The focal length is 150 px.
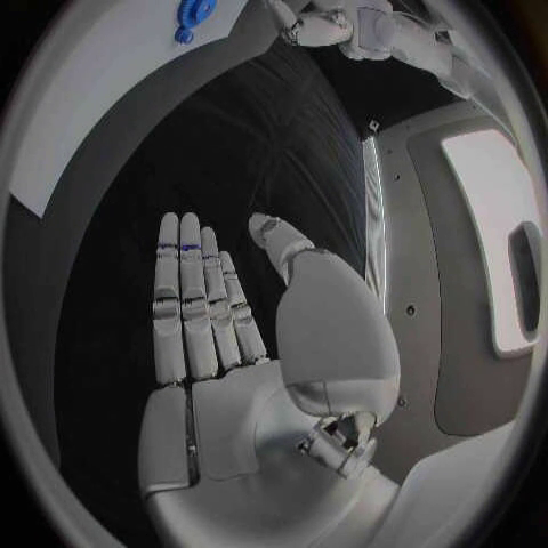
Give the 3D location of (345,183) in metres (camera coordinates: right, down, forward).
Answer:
(0.890, -0.854, 1.575)

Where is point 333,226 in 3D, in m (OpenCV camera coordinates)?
(0.589, -0.345, 1.321)

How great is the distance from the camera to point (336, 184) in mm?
1405

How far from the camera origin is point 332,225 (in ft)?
4.288

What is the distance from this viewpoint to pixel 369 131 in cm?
232.1

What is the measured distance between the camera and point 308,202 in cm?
107.0

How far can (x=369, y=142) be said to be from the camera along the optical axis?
2387 millimetres

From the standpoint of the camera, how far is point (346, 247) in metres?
1.497

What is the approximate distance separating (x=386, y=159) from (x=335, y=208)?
1.937 meters

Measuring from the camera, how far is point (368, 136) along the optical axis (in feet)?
7.966

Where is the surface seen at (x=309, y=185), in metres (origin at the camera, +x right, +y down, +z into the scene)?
(0.309, -0.543, 1.092)

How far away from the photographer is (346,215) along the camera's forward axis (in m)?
1.538

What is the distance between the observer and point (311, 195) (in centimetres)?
109.7
